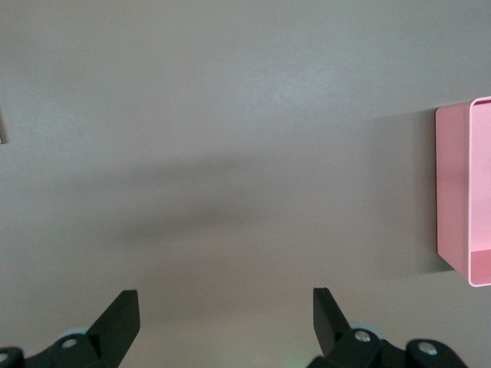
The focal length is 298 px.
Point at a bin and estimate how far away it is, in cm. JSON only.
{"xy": [456, 199], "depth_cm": 52.1}
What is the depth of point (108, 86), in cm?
54.0
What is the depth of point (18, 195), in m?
0.58
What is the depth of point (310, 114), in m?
0.55
